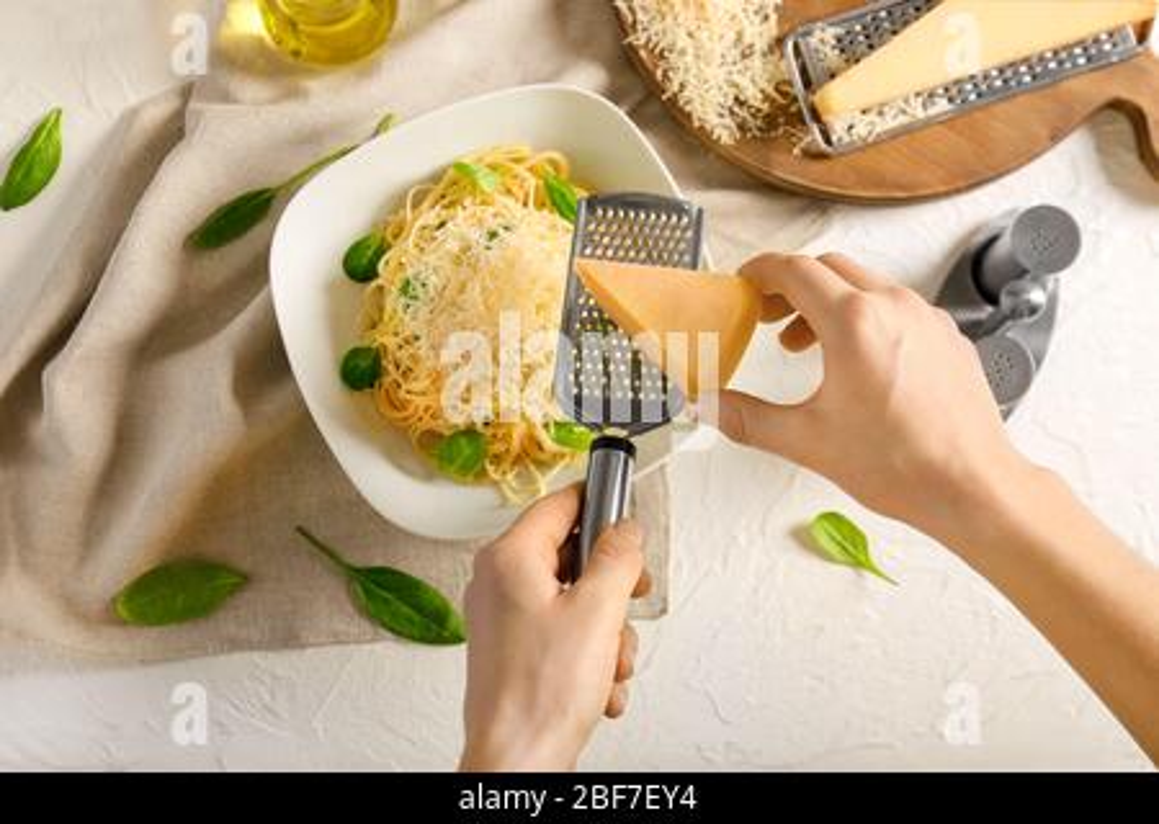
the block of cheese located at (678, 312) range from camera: 925 millimeters
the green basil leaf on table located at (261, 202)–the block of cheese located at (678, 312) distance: 286 millimeters
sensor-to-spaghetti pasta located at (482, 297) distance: 1019 millimeters
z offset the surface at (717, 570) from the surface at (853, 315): 221 millimeters
